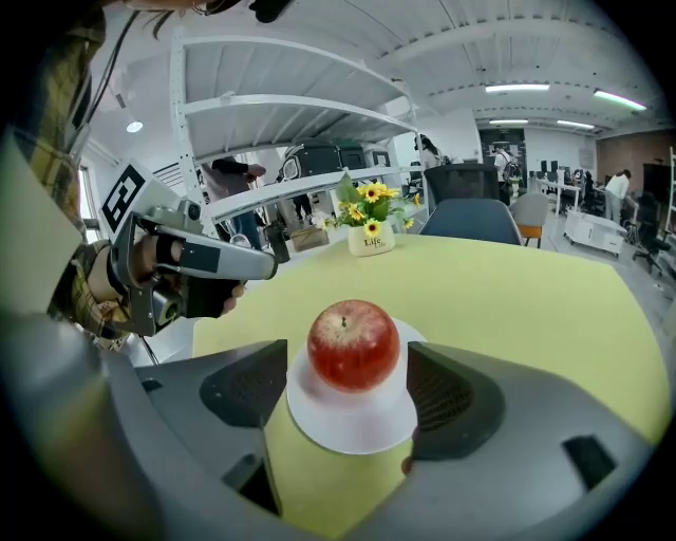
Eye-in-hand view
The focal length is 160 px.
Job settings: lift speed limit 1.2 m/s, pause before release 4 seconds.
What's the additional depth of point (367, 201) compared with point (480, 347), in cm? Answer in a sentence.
Measured from the camera, point (367, 201) sits behind point (480, 347) by 19.1 cm.
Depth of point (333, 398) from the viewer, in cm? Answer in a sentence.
Point (333, 398) appears at a camera distance of 12.5 cm.
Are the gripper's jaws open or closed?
They are open.
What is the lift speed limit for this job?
The lift speed limit is 1.2 m/s.
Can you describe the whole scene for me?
A gripper is reaching over a table in a large, bright indoor workspace, with its two jaws on either side of a piece of fruit on a dish. Another hand-held device is visible on the left, and a potted plant stands at the far side of the table. Shelves, chairs and several people can be seen in the background.
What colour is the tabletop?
The tabletop is yellow-green.
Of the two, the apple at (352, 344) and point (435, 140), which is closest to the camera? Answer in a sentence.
Of the apple at (352, 344) and point (435, 140), the shallower in depth is the apple at (352, 344).
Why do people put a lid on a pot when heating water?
A lid keeps the heat in, so the water boils sooner.
